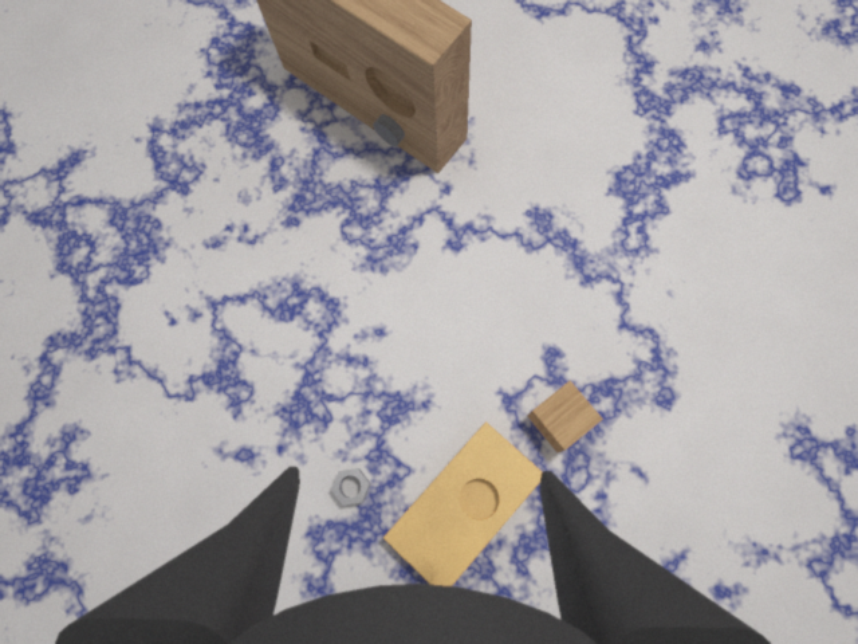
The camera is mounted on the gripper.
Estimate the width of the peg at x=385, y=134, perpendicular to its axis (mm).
around 17 mm
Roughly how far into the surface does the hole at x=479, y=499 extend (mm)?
around 7 mm
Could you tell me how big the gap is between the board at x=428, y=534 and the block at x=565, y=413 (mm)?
around 13 mm
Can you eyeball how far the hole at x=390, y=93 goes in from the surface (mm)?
around 6 mm
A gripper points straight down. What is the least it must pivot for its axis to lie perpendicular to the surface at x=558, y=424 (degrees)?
around 0 degrees
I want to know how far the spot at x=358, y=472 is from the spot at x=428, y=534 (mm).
around 44 mm
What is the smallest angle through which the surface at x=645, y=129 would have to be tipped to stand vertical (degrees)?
around 90 degrees
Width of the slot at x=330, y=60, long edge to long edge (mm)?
around 13 mm
